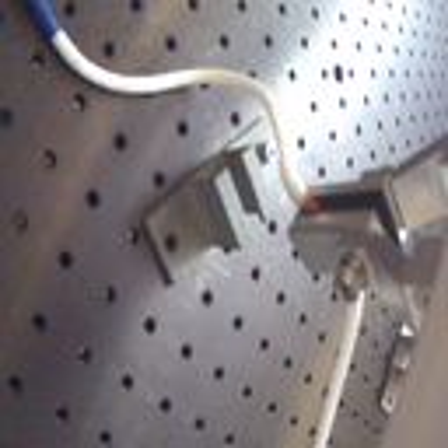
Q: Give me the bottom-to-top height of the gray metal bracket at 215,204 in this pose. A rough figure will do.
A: I'd say 1 in.
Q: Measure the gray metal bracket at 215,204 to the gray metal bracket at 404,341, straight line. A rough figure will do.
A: Around 10 in, point to point.
